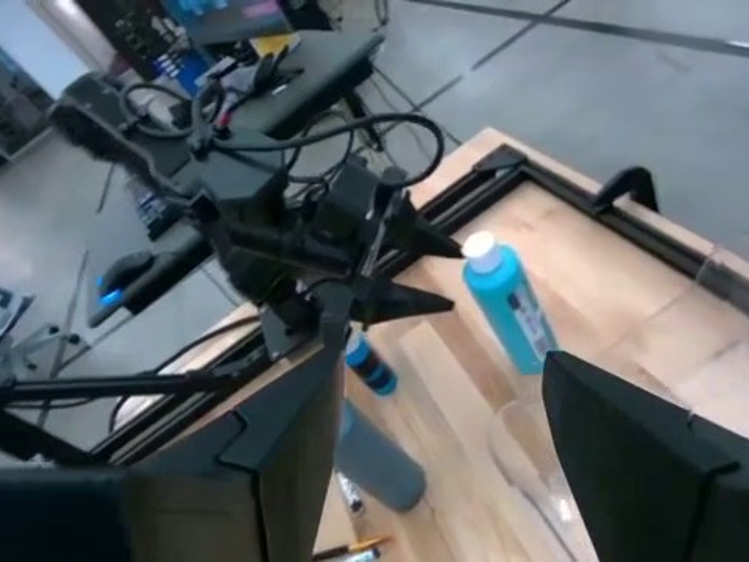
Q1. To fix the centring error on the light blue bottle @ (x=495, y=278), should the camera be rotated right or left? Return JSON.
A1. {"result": "right"}

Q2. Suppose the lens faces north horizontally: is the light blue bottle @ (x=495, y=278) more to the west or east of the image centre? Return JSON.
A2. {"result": "east"}

